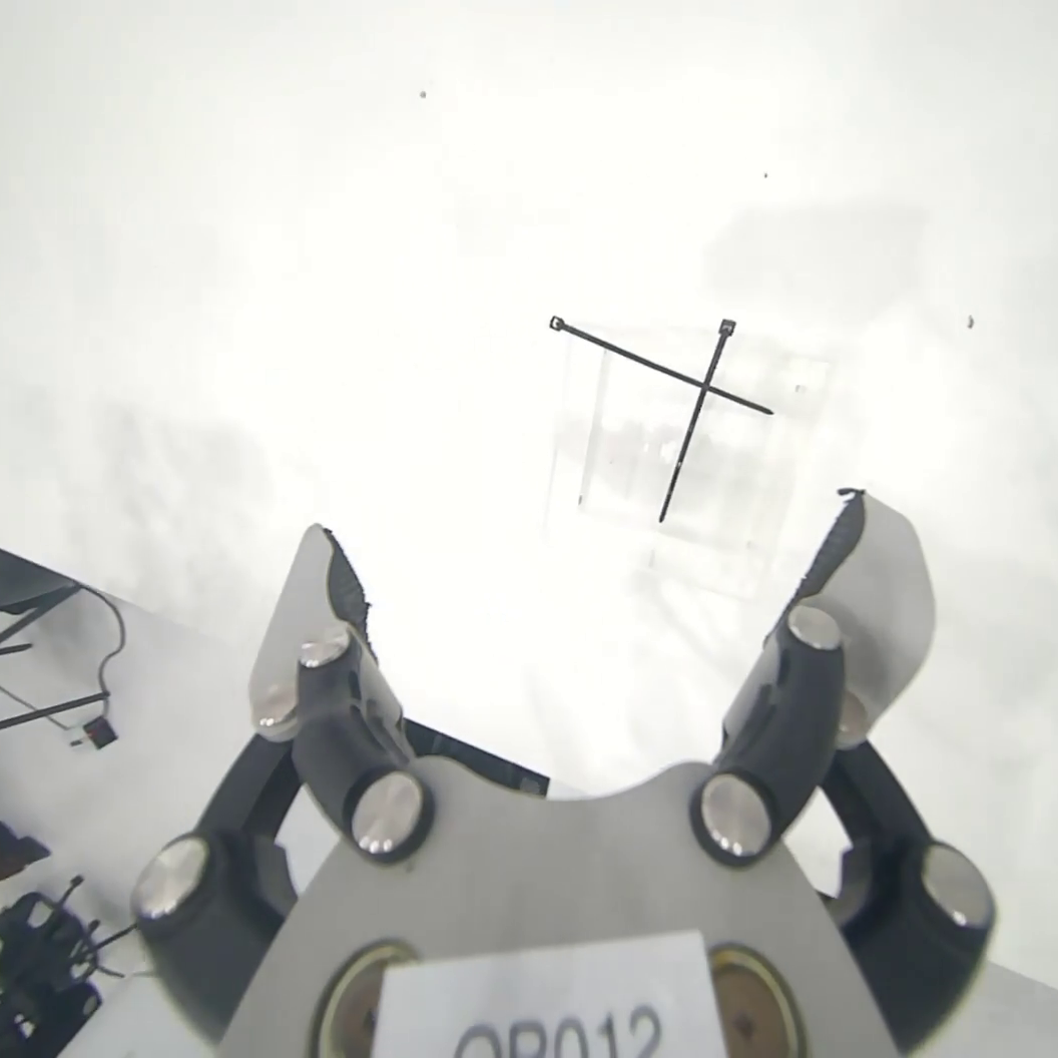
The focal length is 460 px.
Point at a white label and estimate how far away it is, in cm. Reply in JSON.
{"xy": [556, 1002], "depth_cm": 4.3}
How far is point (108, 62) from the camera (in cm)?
24.7
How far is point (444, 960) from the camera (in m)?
0.046
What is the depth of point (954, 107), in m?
0.149
